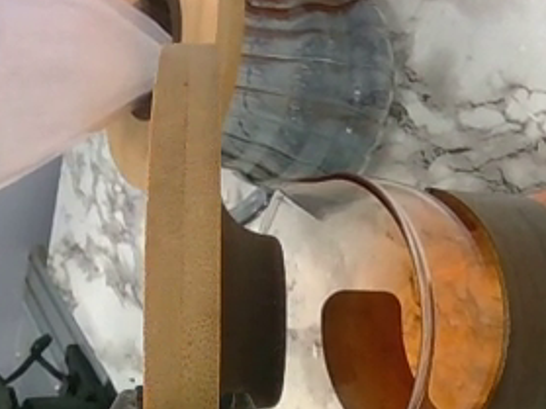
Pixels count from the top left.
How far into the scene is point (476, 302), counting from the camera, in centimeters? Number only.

16.6

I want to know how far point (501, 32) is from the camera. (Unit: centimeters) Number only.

31.7

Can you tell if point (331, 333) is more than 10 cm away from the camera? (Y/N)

Y

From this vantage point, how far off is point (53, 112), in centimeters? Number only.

29.1

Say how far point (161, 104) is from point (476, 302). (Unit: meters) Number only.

0.081

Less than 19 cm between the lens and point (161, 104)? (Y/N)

Y

